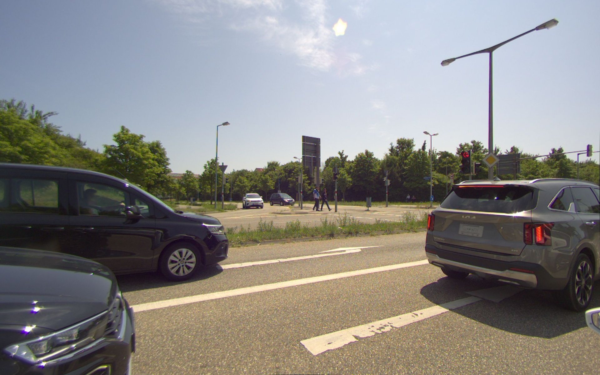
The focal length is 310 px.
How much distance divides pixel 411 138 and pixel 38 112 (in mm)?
62694

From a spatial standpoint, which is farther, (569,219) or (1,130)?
(1,130)

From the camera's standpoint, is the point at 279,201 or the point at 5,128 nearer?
the point at 5,128

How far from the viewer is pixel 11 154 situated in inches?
773

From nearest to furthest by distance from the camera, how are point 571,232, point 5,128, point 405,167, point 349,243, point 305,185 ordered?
point 571,232 < point 349,243 < point 5,128 < point 405,167 < point 305,185

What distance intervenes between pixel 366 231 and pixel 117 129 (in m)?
27.5

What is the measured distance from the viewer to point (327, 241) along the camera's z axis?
29.1ft

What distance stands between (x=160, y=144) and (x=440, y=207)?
40568mm

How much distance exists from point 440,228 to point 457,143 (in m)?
71.3

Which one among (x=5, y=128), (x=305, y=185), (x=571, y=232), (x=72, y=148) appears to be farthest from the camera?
(x=305, y=185)

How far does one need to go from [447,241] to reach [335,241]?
454cm

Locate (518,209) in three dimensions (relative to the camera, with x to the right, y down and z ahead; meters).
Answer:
(2.73, 0.24, 3.89)

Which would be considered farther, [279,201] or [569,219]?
[279,201]

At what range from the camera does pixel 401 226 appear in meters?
11.8

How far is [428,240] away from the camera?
16.0 feet

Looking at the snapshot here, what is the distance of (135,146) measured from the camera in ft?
91.8

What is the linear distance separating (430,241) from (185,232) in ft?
13.2

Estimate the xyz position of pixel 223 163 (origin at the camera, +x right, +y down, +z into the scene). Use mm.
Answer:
(-7292, -2360, 28514)

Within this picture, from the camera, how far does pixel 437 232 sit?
4.78 m

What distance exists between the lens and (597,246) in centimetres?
426

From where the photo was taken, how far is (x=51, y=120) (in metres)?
32.2

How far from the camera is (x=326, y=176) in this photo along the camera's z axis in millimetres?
69163

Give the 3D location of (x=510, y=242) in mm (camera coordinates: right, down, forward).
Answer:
(2630, 647, 3892)
